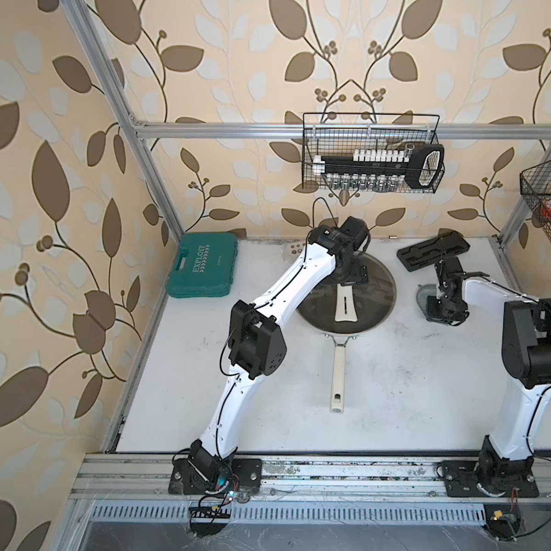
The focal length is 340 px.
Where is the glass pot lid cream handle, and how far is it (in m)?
(340, 310), 0.871 m
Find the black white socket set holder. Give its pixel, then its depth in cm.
(366, 170), 87.2 cm
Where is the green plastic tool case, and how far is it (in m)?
(206, 262), 1.092 m
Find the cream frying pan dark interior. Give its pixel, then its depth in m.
(340, 332), 0.876 m
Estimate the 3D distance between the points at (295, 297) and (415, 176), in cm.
50.2
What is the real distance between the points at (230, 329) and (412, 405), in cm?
52.7
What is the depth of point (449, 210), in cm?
116.1
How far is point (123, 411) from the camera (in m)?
0.90
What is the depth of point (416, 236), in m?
1.26
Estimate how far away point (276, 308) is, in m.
0.57
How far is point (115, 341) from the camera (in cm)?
88.5
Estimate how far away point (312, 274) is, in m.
0.62
